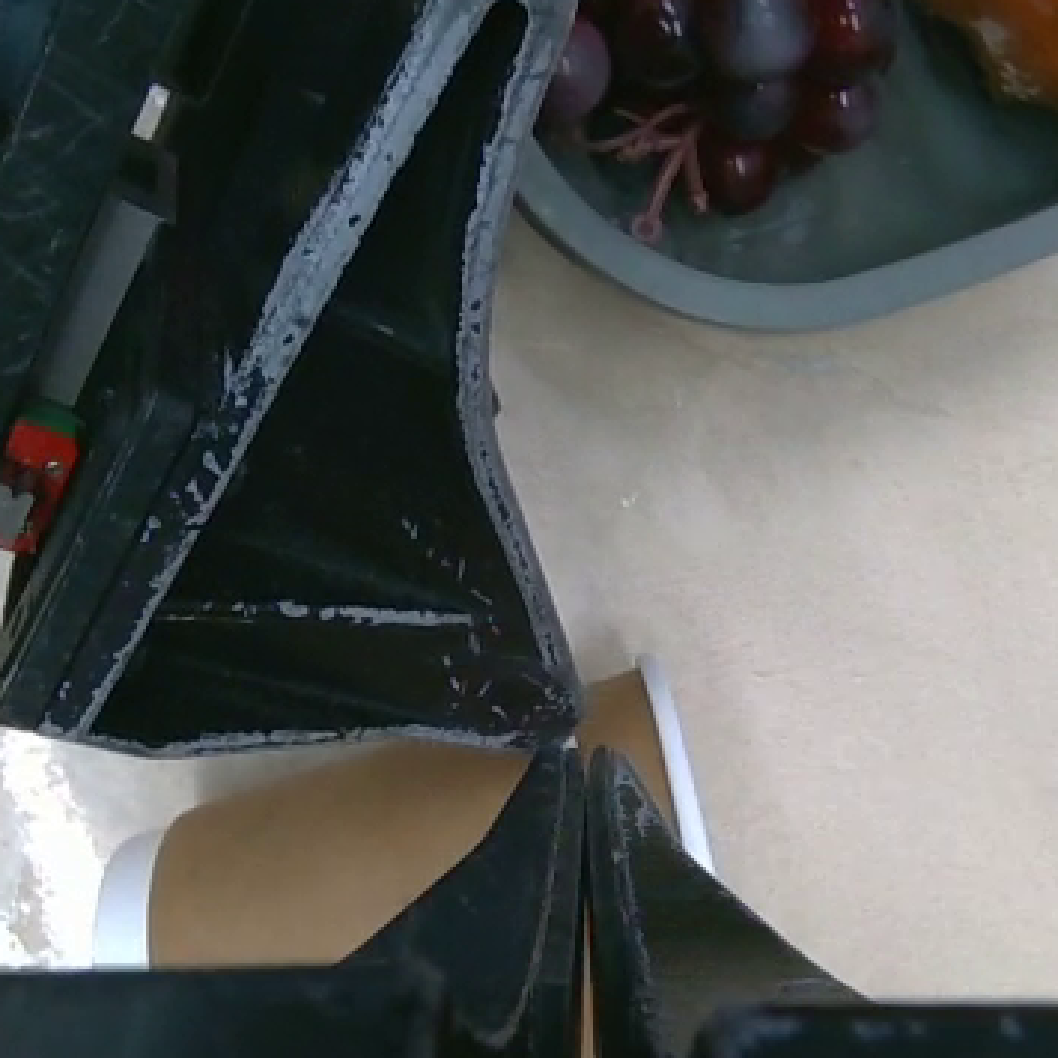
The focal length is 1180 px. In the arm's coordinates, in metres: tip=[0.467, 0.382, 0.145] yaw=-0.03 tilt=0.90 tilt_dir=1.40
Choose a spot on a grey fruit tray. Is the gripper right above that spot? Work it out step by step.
Grey fruit tray: at (970, 186)
Spot straight below the gripper: (500, 718)
Error right in the image ~ 0.110 m
Error up in the image ~ 0.127 m
Image right, in the arm's axes = (cos(yaw), sin(yaw)) = (cos(-0.03), sin(-0.03)) = (1.000, -0.030)
Image up, in the arm's axes = (-sin(yaw), cos(yaw)) = (0.030, 1.000)
Move = error right * image right + error up * image up = 0.110 * (1.000, -0.030) + 0.127 * (0.030, 1.000) = (0.114, 0.124) m
New position = tip + move = (0.467, 0.382) + (0.114, 0.124) = (0.581, 0.506) m
Length of the move = sqrt(0.114**2 + 0.124**2) = 0.168 m
Lined up (within 0.02 m)? 0.168 >= 0.02, so no
